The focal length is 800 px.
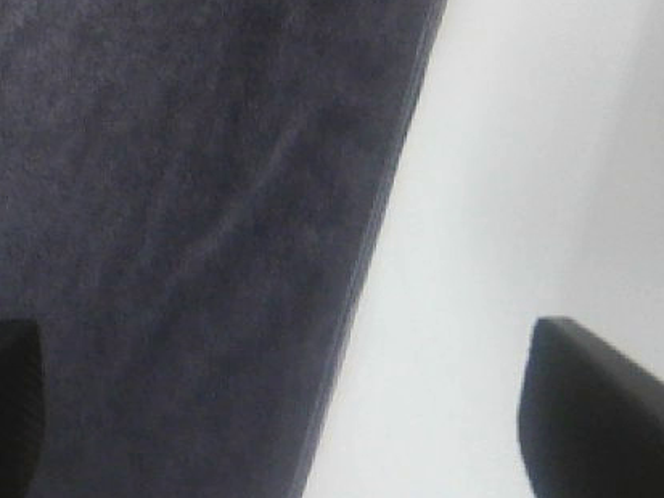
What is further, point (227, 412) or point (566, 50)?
point (227, 412)

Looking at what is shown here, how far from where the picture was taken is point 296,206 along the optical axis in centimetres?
33.6

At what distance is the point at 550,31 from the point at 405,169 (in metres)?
0.076

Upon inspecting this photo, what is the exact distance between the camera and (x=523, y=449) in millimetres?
126

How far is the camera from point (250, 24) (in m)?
0.325

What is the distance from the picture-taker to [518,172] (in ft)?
1.039

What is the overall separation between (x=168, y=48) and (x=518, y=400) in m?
0.203

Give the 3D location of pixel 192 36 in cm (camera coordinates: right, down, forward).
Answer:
(-5.9, -9.0, 33.0)

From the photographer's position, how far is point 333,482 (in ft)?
1.168

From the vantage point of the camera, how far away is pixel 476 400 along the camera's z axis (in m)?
0.337

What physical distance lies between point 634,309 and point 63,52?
0.257 meters

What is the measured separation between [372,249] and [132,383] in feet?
0.418

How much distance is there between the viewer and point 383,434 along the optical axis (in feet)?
1.140

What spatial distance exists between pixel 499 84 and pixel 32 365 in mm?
238

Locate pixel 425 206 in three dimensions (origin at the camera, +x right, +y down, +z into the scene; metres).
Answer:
(0.037, -0.017, 0.326)

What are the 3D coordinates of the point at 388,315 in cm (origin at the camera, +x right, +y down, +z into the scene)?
(2.3, 2.7, 33.7)

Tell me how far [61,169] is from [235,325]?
105mm

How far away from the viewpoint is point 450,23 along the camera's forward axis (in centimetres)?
31.1

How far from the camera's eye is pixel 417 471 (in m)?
0.348
